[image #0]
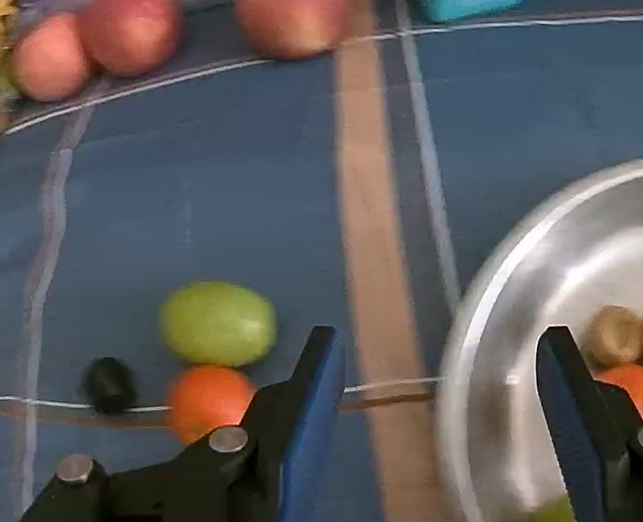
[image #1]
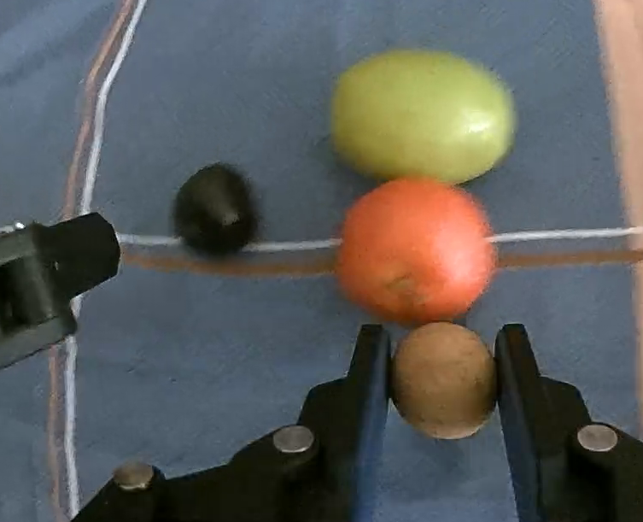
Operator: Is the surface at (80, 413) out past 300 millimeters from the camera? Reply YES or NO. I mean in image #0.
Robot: NO
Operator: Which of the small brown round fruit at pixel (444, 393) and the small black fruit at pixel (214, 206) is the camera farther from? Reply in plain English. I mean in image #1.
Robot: My answer is the small black fruit.
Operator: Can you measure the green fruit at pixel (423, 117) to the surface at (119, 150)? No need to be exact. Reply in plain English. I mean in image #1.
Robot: 121 millimeters
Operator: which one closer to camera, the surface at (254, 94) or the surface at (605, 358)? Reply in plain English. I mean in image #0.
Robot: The surface at (605, 358) is in front.
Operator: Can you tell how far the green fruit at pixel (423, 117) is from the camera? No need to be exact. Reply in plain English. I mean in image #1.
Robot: Somewhere near 128 millimeters.
